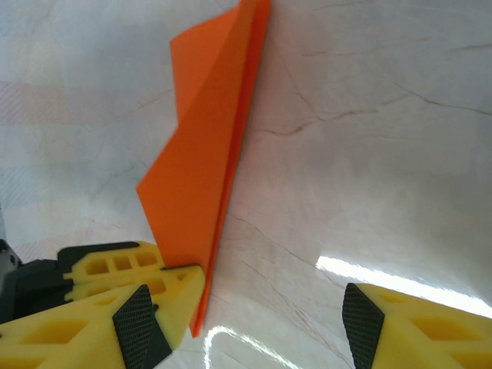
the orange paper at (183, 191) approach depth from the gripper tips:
6 cm
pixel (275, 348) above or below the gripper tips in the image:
below
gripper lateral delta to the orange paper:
3 cm left
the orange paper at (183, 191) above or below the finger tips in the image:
above
